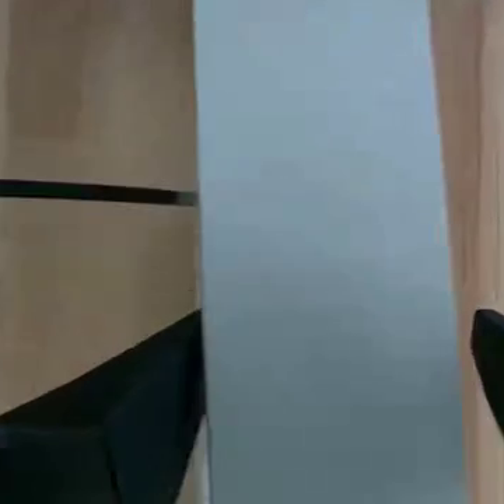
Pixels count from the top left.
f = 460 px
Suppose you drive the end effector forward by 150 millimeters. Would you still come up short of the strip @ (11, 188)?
No
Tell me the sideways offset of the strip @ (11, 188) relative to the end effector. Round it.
13 centimeters to the left
